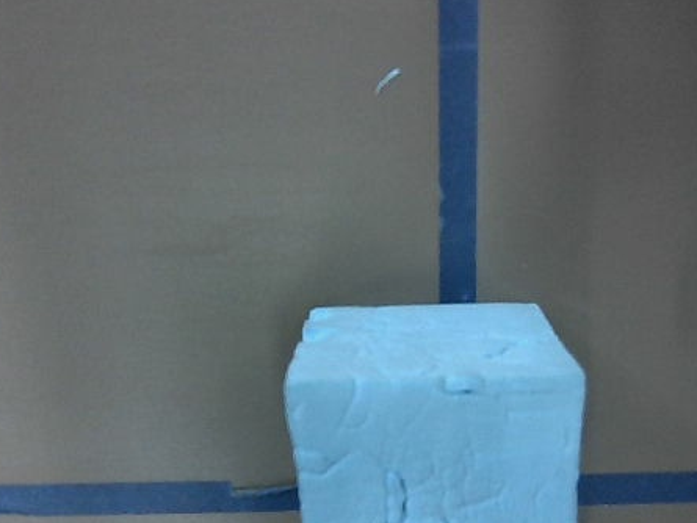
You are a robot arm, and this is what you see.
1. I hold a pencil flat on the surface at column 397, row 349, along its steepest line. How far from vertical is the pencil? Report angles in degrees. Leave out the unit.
1
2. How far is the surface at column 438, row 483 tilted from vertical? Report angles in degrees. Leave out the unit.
89
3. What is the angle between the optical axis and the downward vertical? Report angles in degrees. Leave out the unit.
11
